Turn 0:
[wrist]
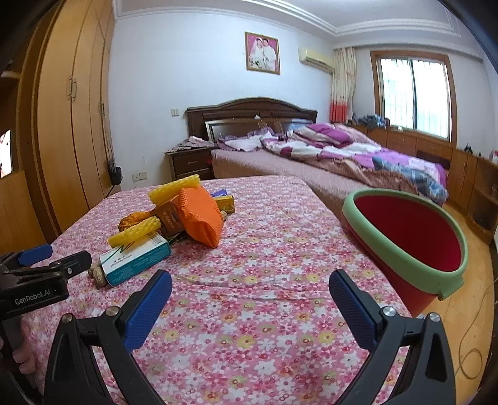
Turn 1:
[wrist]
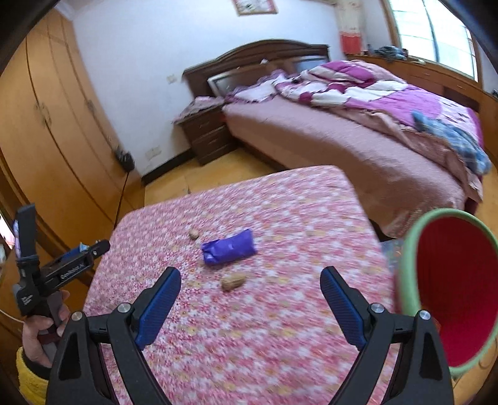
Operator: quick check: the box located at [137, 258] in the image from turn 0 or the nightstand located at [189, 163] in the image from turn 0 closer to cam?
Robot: box
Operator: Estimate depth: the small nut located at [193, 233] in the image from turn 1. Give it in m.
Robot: 0.32
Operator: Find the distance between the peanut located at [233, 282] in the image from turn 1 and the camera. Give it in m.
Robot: 0.23
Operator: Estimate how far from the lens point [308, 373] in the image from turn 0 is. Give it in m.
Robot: 0.09
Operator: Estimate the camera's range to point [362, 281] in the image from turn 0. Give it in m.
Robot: 0.16
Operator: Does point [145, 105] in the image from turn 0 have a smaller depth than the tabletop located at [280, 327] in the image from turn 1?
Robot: No
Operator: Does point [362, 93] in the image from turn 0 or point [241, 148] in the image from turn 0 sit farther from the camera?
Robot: point [362, 93] in the image from turn 0
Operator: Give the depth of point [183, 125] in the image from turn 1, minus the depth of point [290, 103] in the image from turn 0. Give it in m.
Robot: -0.95
